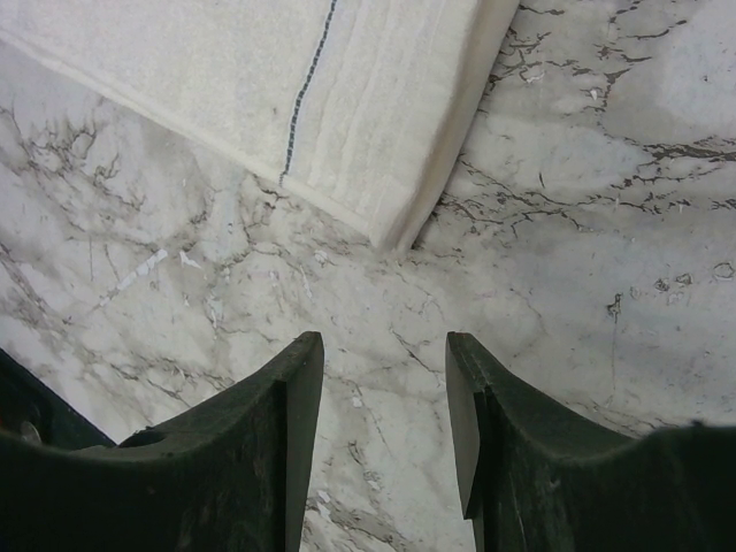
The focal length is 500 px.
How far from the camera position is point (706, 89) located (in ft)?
0.476

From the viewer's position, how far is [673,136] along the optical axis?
0.500ft

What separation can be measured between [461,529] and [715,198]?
0.585 ft

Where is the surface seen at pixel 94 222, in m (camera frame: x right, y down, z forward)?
(-0.178, -0.035, 0.340)

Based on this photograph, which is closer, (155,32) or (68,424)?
(155,32)

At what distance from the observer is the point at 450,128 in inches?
7.61

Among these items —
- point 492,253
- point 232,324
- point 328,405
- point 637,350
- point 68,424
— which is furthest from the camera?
point 68,424

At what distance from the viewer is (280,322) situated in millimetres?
267

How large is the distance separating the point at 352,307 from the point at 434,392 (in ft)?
0.180

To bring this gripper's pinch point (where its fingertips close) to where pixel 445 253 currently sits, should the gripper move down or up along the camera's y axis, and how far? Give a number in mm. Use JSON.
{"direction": "up", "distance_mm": 29}

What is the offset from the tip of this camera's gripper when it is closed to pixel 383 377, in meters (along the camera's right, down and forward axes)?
(0.002, 0.029, 0.088)

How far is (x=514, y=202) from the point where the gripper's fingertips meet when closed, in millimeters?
78

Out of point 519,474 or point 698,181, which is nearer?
point 519,474

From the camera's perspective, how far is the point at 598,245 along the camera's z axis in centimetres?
17.2

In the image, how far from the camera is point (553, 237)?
180 mm

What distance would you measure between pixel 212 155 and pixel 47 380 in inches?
11.07

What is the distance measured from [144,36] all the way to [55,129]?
112 millimetres

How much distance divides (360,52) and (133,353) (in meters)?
0.254

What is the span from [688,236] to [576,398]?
7.3 centimetres

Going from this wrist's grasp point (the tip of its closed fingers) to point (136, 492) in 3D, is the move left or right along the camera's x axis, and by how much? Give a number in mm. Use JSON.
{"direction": "left", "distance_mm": 28}

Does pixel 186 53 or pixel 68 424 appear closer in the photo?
pixel 186 53

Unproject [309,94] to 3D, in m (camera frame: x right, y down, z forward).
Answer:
(-0.025, -0.081, 0.225)

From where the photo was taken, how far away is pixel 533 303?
18.9 cm

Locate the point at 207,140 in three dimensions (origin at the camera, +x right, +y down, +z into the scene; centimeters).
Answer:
(-8.1, -6.9, 26.3)

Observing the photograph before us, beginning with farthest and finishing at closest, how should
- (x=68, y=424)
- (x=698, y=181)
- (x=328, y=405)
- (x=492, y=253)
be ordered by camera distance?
(x=68, y=424)
(x=328, y=405)
(x=492, y=253)
(x=698, y=181)

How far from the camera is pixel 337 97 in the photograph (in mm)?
218

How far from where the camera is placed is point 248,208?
0.262m
